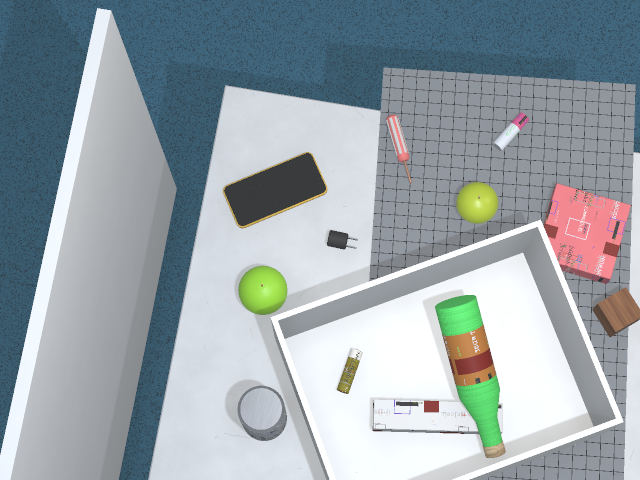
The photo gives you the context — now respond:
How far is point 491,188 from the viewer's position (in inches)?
91.44

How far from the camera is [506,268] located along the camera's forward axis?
2338 mm

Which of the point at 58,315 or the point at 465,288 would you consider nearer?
the point at 58,315

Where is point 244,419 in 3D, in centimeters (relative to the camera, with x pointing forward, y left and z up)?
(217.2, 10.5, -24.9)

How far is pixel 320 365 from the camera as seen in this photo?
230.7cm

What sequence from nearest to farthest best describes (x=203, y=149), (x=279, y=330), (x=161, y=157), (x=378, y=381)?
1. (x=279, y=330)
2. (x=378, y=381)
3. (x=161, y=157)
4. (x=203, y=149)

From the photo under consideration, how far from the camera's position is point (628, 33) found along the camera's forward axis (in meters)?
3.227

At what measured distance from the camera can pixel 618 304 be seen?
89.69 inches

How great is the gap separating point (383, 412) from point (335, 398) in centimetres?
8.2

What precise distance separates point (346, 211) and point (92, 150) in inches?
15.57

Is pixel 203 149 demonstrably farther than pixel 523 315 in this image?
Yes

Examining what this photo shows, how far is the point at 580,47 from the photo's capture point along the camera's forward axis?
3.221m

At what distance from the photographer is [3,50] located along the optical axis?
3.226 m

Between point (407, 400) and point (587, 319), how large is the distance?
300 mm

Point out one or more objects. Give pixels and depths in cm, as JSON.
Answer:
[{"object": "battery", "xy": [510, 131], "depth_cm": 236.9}, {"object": "can", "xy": [262, 413], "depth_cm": 217.4}]

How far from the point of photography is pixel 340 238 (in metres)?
2.328

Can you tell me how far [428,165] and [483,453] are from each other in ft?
1.447

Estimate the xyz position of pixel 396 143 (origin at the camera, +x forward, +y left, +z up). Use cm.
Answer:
(236.7, -11.6, 14.6)
